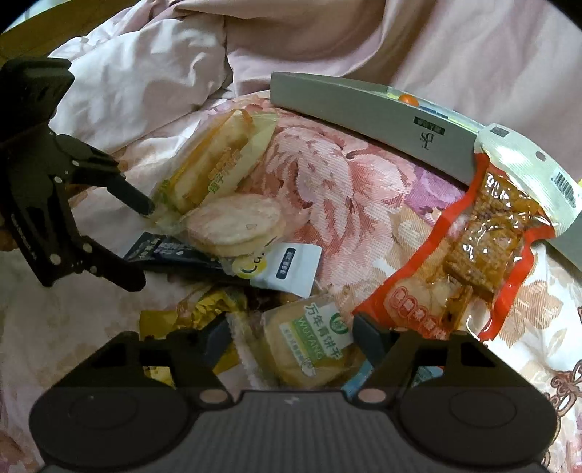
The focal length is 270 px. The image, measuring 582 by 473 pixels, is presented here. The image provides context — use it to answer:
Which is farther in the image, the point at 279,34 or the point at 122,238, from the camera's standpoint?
the point at 279,34

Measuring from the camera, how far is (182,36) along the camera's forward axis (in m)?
0.265

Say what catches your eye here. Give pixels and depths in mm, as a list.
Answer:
- green-labelled biscuit packet (309, 346): 131 mm
- red packet (473, 262): 120 mm
- grey box (382, 120): 178 mm

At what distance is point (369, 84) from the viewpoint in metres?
0.354

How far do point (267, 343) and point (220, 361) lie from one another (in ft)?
0.143

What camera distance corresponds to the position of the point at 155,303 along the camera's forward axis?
0.180 meters

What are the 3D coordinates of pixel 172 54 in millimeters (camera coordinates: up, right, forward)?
(280, -170, 276)

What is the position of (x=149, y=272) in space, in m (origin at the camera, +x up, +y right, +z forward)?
(-0.016, -0.117, 0.197)

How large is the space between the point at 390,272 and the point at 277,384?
104 mm

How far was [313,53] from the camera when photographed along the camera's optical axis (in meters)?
0.338

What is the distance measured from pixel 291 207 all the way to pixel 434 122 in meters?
0.132

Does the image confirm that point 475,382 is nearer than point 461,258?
Yes

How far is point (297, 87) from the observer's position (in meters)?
0.225

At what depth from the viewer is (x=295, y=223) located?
0.715ft

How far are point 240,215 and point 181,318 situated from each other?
0.080 metres

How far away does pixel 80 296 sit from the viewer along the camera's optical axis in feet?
0.569

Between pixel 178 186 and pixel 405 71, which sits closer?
pixel 178 186

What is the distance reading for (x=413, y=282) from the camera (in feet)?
0.496
